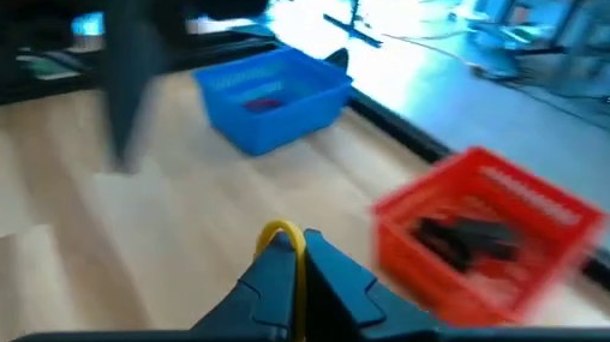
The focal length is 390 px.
The Euclidean distance from the red basket seen at (476, 186) to the blue basket seen at (275, 93) measures 26.3cm.
The true width of the blue basket seen at (275, 93) is 16.4cm.
The blue basket seen at (275, 93) lies at roughly 50.6cm from the camera.
The red basket seen at (476, 186) sits 35.5cm from the camera.
